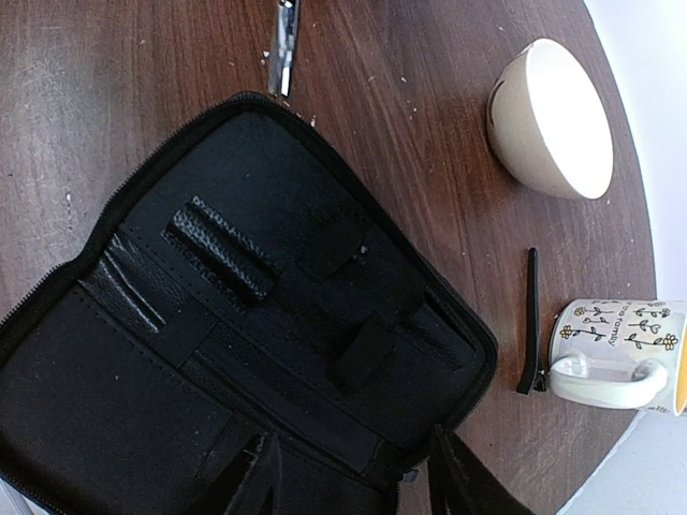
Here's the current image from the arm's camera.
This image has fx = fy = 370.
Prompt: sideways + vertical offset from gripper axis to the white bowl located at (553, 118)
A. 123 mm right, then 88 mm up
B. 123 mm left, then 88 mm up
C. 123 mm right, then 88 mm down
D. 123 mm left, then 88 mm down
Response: A. 123 mm right, then 88 mm up

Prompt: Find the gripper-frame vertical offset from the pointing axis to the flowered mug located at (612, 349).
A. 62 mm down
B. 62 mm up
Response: A. 62 mm down

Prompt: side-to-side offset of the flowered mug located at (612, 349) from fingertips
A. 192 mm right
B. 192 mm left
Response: A. 192 mm right

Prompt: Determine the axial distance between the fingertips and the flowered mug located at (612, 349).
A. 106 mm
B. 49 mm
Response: A. 106 mm

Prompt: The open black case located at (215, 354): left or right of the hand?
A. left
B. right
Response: A. left

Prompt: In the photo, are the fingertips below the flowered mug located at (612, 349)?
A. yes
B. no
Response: A. yes

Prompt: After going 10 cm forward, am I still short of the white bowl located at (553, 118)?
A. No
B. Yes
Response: B. Yes

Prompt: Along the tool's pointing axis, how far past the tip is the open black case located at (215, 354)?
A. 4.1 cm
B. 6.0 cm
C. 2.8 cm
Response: B. 6.0 cm

